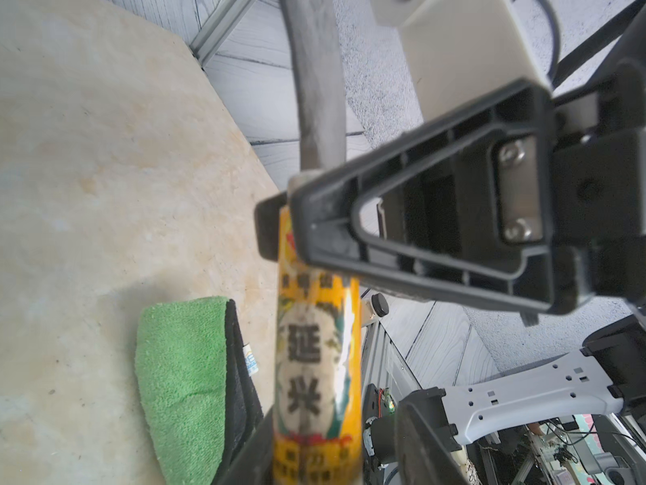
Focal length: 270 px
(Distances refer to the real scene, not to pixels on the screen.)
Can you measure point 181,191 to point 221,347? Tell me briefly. My estimate is 23.3 centimeters.
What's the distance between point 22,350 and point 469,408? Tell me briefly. Roughly 43.8 centimeters.
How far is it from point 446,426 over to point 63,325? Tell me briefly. It comes to 41.2 centimeters.
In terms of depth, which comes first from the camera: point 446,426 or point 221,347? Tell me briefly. Point 221,347, it seems.
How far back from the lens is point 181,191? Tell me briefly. Looks like 38.0 centimeters.
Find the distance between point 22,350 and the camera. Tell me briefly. Point 22,350 sits about 19.0 centimeters away.
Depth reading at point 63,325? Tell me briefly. Approximately 21.3 centimeters.
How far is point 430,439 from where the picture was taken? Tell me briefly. Point 430,439 sits about 7.0 centimeters away.
